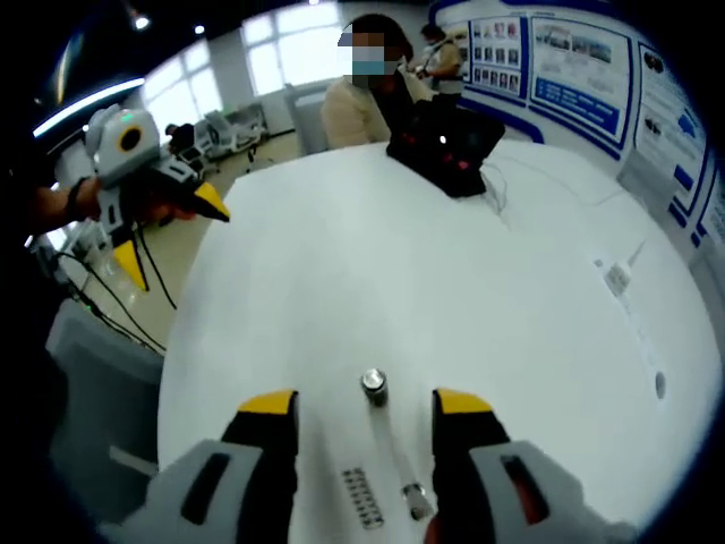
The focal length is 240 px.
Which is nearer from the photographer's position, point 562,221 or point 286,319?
point 286,319

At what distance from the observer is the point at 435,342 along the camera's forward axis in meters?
0.192

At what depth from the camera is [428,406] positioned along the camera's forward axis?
0.520 feet

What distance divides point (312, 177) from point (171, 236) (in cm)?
256.8

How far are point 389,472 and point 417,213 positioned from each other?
0.295 meters

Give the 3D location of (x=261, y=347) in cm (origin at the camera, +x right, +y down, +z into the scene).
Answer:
(-10.0, 6.3, 20.5)

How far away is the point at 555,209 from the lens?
0.301m

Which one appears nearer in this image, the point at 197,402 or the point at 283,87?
the point at 197,402

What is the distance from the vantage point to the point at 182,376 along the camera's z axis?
0.603ft

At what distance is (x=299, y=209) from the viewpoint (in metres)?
0.347

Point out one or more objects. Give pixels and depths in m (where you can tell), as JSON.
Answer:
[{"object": "white table", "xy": [476, 295], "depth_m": 0.217}, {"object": "spring", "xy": [359, 496]}]

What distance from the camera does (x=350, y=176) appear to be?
1.318ft

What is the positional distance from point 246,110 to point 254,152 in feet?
6.039

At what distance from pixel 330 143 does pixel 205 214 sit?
0.635 metres

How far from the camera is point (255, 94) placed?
2738 mm

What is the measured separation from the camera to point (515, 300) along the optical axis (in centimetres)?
20.6

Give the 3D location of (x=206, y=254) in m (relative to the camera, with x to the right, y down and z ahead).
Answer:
(-0.249, -0.041, 0.310)

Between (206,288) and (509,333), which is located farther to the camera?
(206,288)
